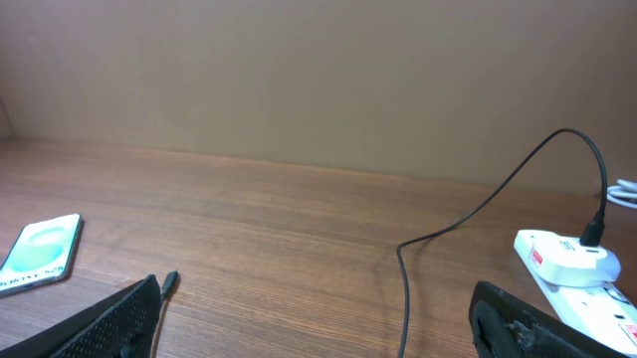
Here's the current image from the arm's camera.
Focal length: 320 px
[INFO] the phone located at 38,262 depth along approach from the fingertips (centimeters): 23.0
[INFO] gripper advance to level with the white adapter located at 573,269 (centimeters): 17.2
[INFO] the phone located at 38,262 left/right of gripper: left
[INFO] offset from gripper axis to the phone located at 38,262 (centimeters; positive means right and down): -33.1, +17.7
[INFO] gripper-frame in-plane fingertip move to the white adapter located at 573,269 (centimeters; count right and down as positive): +24.6, +13.6
